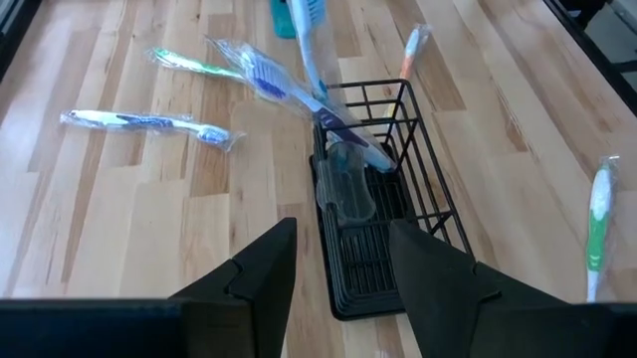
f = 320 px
does the tool need to go right to center on the plastic-wrapped orange toothbrush @ (419,36)

Yep

Along the viewing direction, how far away is the plastic-wrapped orange toothbrush @ (419,36), in cm? Reply in plain English.

I'd estimate 41.8 cm.

